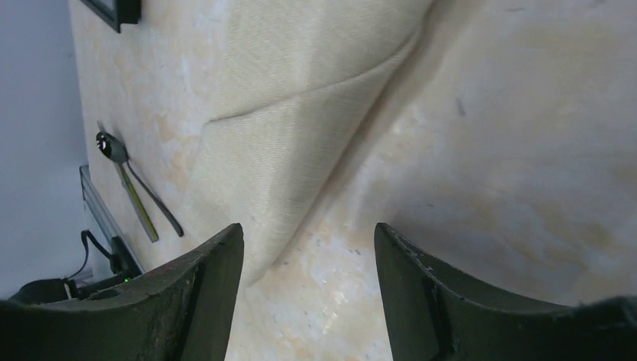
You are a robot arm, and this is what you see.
distance from camera to the point at (457, 115)?
A) 0.073 m B) 0.321 m C) 0.196 m D) 0.120 m
-> D) 0.120 m
From this vantage point, how far off is the point at (427, 339)?
A) 0.081 m B) 0.057 m
-> A) 0.081 m
Depth to the point at (146, 289), please.
A) 0.075 m B) 0.042 m
-> A) 0.075 m
How far away from the viewer does the point at (571, 260) sit?
A) 0.103 m B) 0.054 m
-> A) 0.103 m
Need the closer of the point at (335, 118) and the point at (100, 247) to the camera.
A) the point at (335, 118) B) the point at (100, 247)
-> A) the point at (335, 118)
How far do you reckon the point at (571, 260) is from the point at (100, 247)?
A) 0.297 m B) 0.608 m C) 0.145 m D) 0.071 m
-> B) 0.608 m
